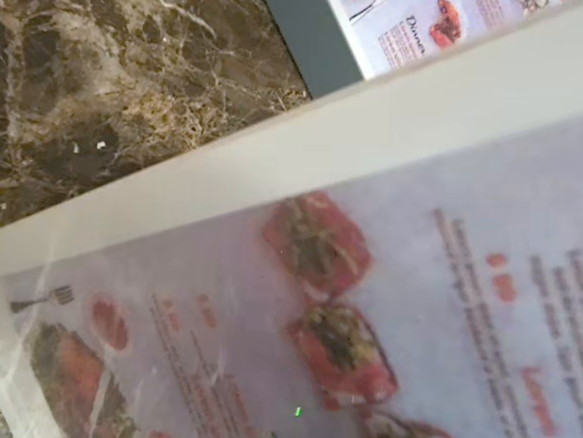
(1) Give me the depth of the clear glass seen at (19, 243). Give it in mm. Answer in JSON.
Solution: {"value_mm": null}
(2) Find a menu and give the pixel. Answer in JSON.
Solution: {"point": [547, 363]}
